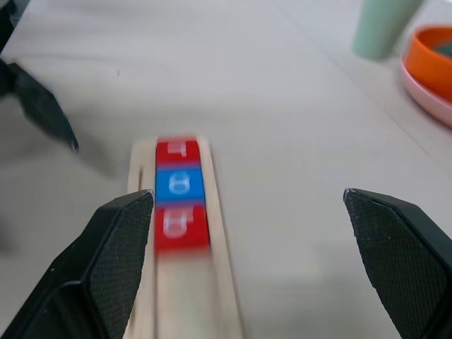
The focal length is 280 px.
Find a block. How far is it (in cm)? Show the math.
Position in the image: (181, 225)
Endpoints: (154, 230), (207, 226)
Size in pixels = √((207 - 154)² + (230 - 226)²) = 53 px
Actual size ≈ 3.1 cm
Distance from the camera = focal length × actual size / size in pixels = 280 × 3.1 / 53 = 16.4 cm
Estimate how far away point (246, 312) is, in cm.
14.3
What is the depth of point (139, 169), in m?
0.202
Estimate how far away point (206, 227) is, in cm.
16.8
